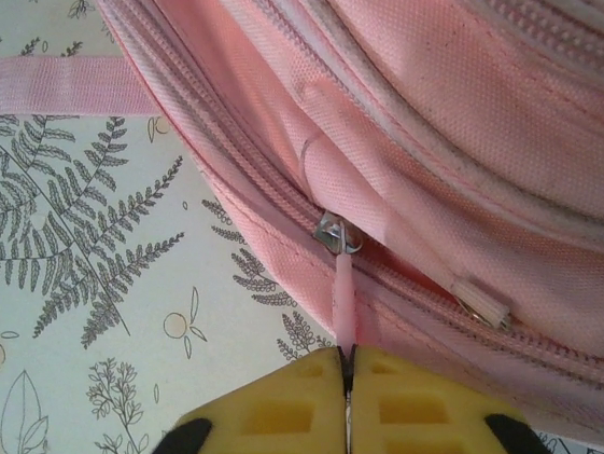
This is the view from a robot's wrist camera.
The up/down offset of the pink strap from the tool axis, in the tool frame, is 46 mm up.
Compared with the fingertips, the pink strap sits off to the side by 111 mm to the left.
From the lens, the pink strap is about 166 mm away.
